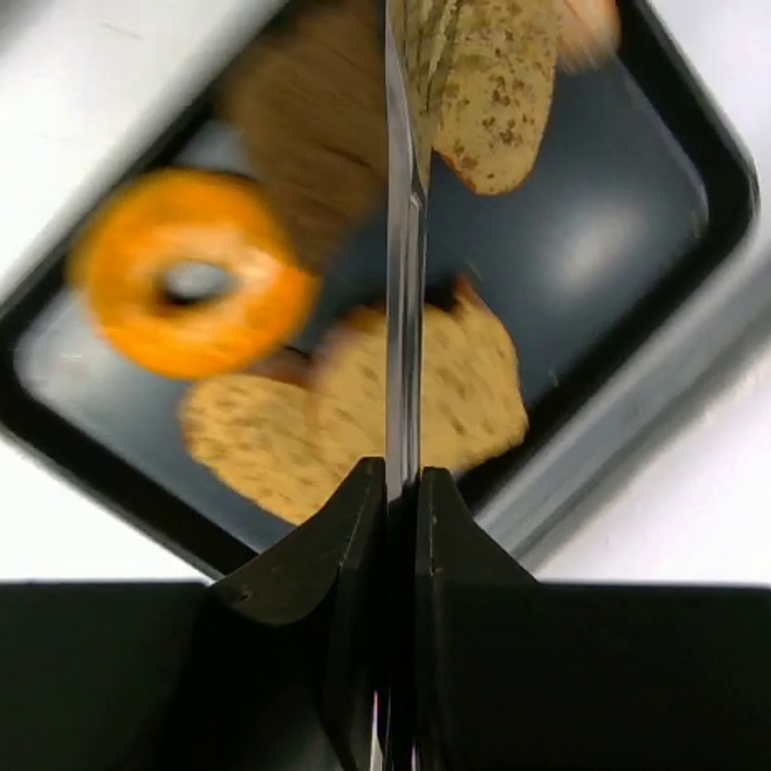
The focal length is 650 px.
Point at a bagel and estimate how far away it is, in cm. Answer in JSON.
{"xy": [171, 219], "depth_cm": 26.1}
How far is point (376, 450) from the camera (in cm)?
30.0
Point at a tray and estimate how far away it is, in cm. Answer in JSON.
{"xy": [637, 199], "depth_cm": 34.2}
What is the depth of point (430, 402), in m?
0.31
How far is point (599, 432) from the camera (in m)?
0.39
